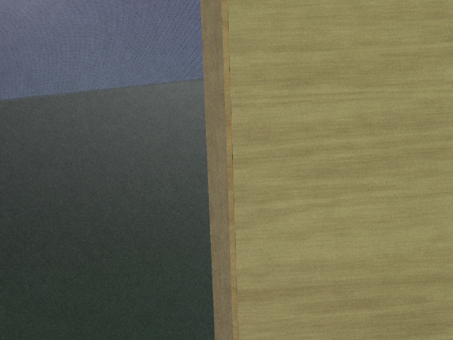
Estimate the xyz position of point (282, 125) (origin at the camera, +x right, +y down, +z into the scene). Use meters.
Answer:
(0.039, -0.032, 0.477)

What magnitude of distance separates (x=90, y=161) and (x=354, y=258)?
2.247 feet

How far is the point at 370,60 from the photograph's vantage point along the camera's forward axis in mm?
471

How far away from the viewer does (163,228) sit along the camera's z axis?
3.939 feet

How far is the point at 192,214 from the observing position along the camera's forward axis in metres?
1.218

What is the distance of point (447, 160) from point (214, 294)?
0.325 metres

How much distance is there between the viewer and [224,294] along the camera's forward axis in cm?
59.2

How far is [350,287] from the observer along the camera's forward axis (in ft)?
1.706

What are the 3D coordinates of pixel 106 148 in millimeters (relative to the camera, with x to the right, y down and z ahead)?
(-198, -36, 1119)

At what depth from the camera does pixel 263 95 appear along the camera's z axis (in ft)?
1.542

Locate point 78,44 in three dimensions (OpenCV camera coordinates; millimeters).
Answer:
(-844, -718, 3882)

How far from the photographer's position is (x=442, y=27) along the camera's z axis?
46.9 cm

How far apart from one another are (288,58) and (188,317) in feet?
2.906

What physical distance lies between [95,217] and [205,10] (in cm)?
62.0

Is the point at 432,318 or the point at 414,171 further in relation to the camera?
the point at 432,318

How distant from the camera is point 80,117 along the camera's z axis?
108.8 centimetres

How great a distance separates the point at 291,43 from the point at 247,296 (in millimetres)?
191

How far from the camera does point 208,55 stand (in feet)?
1.965

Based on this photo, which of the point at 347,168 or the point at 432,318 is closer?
the point at 347,168

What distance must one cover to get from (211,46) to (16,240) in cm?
66.8
